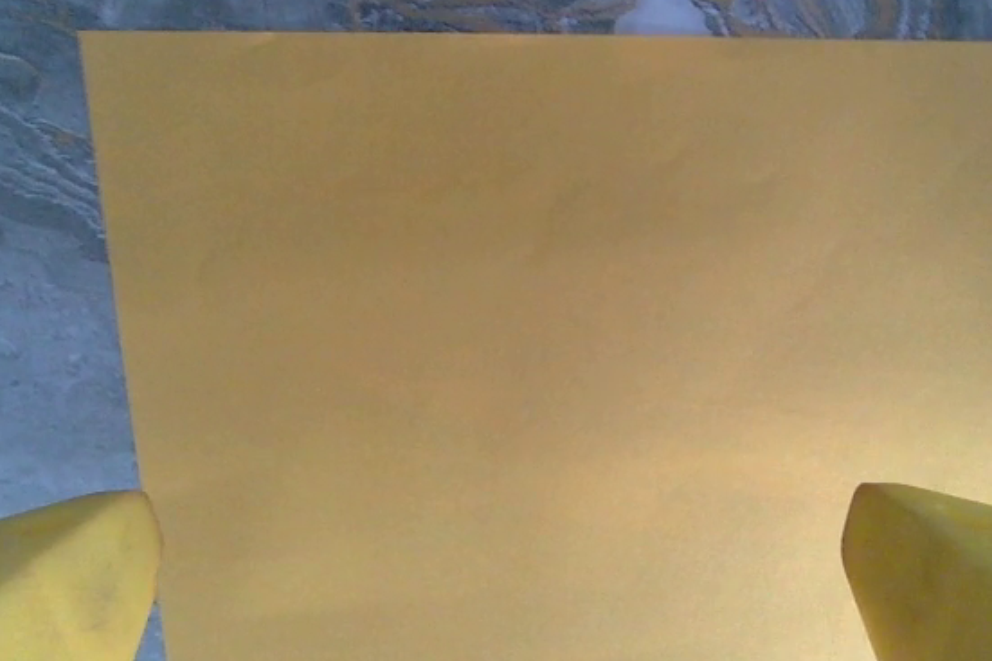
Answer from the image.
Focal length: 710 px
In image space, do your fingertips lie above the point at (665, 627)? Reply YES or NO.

YES

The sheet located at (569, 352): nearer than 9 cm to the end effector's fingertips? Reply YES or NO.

YES

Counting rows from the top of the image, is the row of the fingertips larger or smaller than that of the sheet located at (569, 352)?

larger

